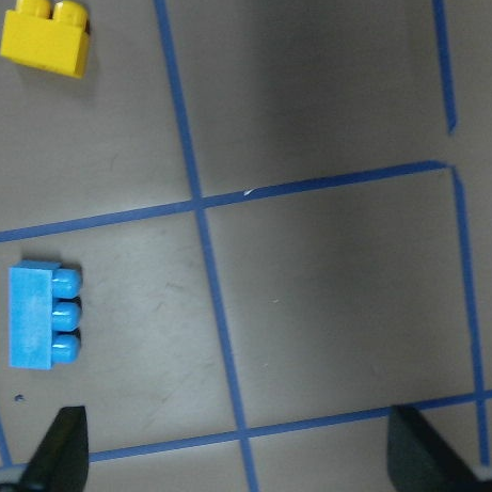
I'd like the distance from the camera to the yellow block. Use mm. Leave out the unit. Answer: 406
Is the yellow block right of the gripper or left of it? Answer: left
